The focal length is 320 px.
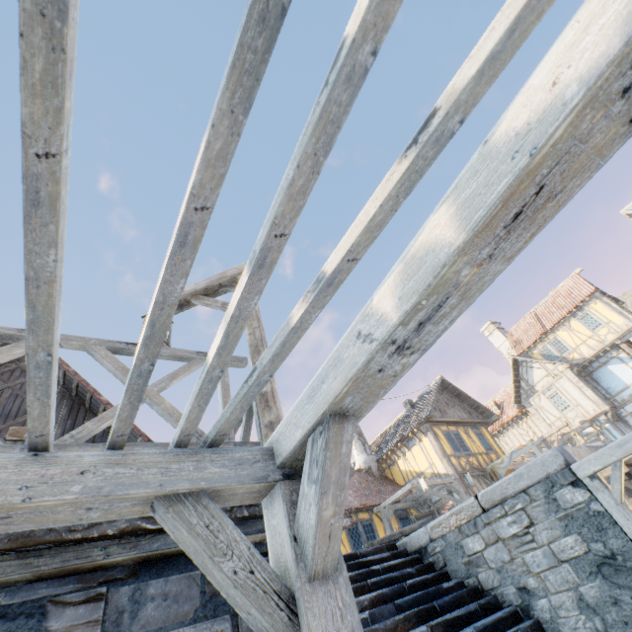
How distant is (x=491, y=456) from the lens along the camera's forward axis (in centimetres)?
1880

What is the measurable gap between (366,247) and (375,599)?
6.16 metres

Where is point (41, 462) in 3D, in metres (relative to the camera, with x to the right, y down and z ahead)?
(-1.09, 0.58, 1.26)

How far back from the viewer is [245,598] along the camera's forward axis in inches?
50.2

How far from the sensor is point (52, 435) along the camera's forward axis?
1301mm

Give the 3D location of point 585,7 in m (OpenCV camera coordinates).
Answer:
(0.67, -0.77, 0.78)

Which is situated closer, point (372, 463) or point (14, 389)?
point (14, 389)

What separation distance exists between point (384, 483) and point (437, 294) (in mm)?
20730

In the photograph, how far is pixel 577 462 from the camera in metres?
4.54

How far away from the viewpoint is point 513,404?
23.8 meters

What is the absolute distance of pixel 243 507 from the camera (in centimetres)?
217

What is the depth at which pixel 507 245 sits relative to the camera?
1.02 meters

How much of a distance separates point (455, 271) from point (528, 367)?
2806 centimetres

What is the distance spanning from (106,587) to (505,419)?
29993 millimetres

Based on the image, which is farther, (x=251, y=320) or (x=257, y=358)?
(x=251, y=320)

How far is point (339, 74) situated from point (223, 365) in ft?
3.25

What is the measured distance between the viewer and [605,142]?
2.81 feet

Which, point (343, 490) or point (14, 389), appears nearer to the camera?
point (343, 490)

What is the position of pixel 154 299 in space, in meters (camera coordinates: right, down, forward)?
(-0.49, -0.05, 0.96)

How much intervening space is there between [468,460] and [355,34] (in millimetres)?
20659

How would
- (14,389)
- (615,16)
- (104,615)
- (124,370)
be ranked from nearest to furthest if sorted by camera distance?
(615,16)
(104,615)
(124,370)
(14,389)

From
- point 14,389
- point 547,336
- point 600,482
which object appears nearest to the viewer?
point 600,482

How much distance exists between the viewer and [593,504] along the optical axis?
14.3 ft
